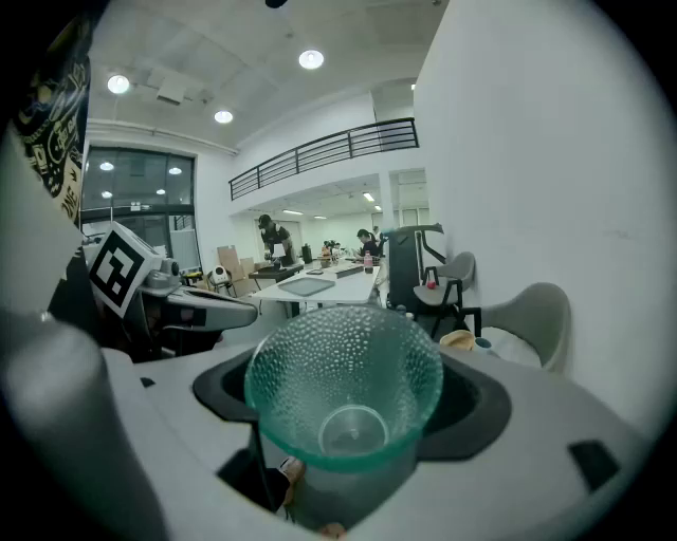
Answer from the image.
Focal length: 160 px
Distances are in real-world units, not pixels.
Measured point to point, pixel (241, 212) and pixel (291, 205) are 6.2 feet apart.
The estimated distance from pixel (256, 268) to pixel (350, 123) is 19.1 feet.
Behind pixel (350, 123), at a greater camera distance, sits pixel (241, 212), by 6.3 feet.
